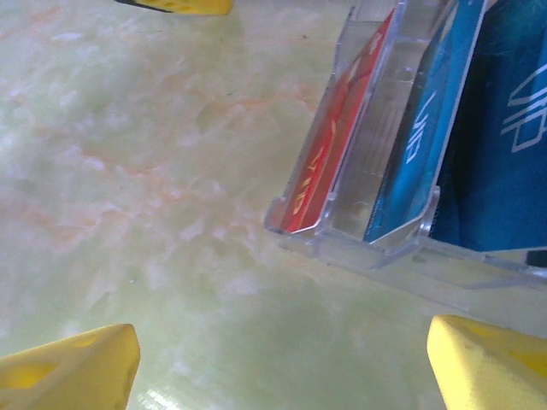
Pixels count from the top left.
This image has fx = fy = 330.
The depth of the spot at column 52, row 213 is 19.3 cm.
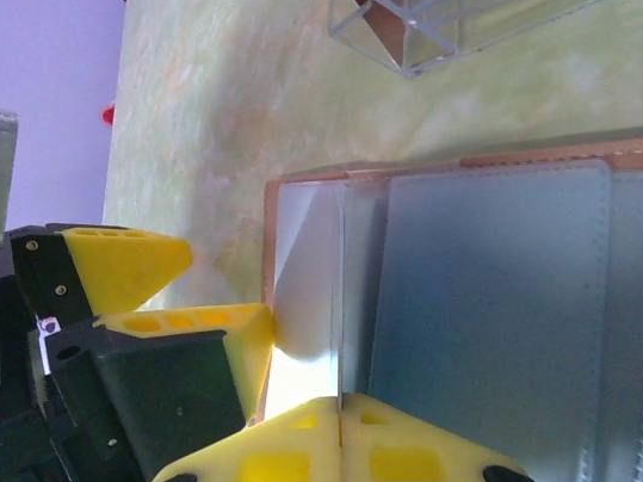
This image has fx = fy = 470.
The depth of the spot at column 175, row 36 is 35.9 cm.
